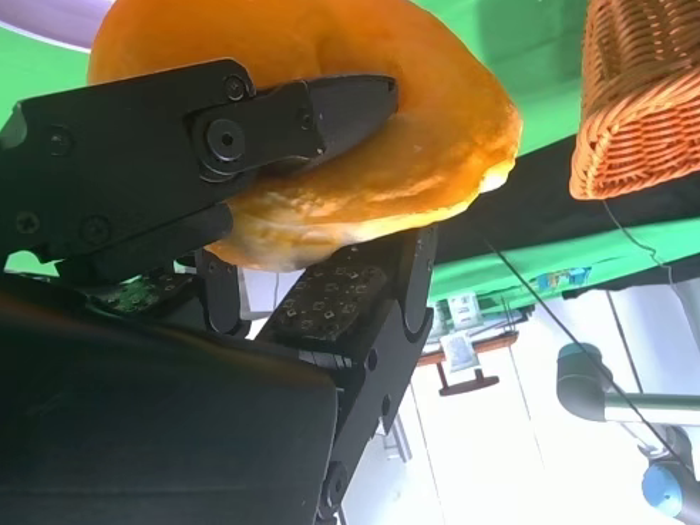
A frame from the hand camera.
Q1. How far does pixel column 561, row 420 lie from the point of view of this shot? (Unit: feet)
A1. 5.5

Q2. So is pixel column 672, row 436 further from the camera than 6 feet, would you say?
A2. No.

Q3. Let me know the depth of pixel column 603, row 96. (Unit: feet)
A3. 0.8

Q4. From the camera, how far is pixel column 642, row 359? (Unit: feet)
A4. 5.3

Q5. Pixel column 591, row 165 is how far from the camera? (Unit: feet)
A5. 1.0

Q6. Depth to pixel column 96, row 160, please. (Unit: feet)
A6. 0.3

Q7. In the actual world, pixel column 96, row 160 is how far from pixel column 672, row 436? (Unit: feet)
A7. 5.5

